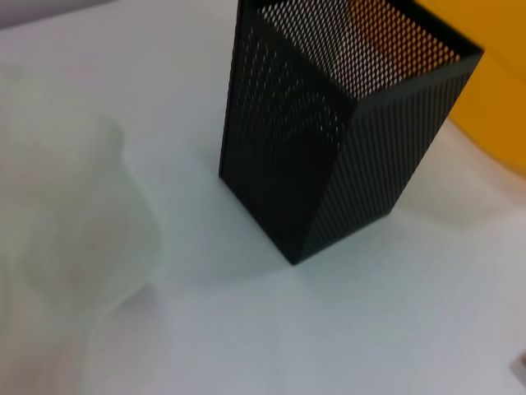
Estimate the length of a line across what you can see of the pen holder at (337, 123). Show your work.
Actual size ~ 9.7 cm
Opposite edges: (225, 117), (431, 141)
Size in pixels = sqrt((431 - 225)**2 + (141 - 117)**2) = 207 px
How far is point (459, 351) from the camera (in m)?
0.237
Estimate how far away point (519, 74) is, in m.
0.282
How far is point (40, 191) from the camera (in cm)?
23.4
